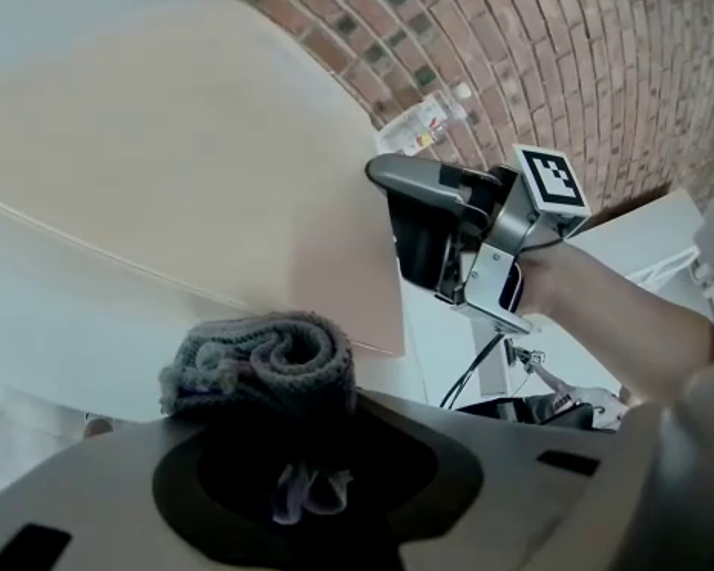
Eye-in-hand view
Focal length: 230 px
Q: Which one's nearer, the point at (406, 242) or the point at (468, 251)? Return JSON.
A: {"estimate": "point at (468, 251)"}
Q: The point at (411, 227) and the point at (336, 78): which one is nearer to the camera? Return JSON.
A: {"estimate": "point at (411, 227)"}
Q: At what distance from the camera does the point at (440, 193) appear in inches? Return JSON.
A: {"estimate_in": 6.7}
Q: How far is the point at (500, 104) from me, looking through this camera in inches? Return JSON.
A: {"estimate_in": 18.9}
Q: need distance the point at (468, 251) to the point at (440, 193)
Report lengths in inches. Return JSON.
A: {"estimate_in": 2.0}
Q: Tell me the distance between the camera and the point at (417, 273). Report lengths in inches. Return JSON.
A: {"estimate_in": 9.2}
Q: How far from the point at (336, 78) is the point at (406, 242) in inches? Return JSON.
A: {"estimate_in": 18.4}
